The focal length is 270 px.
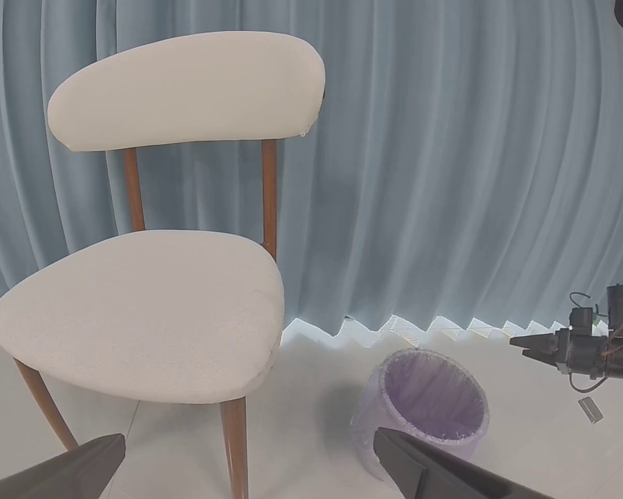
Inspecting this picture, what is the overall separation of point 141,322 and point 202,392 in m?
0.110

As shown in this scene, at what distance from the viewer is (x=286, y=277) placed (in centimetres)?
78.8

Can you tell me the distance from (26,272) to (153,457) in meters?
0.755

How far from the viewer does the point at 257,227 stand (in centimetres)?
72.7

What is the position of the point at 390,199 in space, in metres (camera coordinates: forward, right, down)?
(0.773, 0.222, -0.141)

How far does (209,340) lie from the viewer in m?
0.227

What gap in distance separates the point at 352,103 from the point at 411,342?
79.4 cm

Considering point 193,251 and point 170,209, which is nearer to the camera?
point 193,251

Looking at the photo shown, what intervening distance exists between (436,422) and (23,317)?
78.4 centimetres

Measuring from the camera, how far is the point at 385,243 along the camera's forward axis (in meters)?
0.815

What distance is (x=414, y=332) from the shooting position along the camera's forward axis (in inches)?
39.27

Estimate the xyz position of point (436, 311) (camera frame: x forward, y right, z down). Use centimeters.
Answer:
(92.5, 45.0, 20.2)

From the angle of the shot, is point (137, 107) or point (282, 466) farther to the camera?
point (282, 466)

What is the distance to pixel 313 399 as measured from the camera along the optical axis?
25.86 inches

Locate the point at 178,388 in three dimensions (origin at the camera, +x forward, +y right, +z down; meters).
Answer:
(0.178, -0.105, 0.111)

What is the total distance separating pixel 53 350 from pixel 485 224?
44.06 inches

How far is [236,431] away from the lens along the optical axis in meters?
0.248

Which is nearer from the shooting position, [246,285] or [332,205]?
[246,285]

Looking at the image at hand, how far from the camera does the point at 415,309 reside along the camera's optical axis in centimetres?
95.7

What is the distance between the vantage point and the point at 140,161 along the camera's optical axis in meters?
0.524

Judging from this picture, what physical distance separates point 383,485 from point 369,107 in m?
0.846
